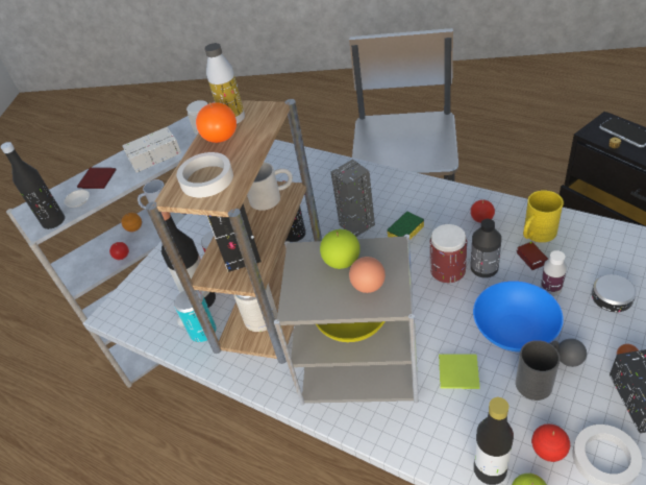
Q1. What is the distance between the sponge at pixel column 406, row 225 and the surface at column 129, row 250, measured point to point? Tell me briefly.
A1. Best guess: 1.14 m.

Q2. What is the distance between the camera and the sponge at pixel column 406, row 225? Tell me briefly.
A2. Around 1.54 m.

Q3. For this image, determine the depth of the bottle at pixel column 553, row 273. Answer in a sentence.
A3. It's roughly 1.31 m from the lens.

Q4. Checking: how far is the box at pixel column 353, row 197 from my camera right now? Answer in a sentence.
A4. It's 1.48 m away.

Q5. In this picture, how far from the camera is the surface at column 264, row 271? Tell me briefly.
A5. 1.22 m, roughly.

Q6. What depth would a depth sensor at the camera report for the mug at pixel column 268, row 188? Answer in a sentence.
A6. That's 1.31 m.

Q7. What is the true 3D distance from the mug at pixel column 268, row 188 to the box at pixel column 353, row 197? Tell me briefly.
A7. Looks like 0.26 m.

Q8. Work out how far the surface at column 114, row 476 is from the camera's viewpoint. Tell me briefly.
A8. Estimated at 2.22 m.

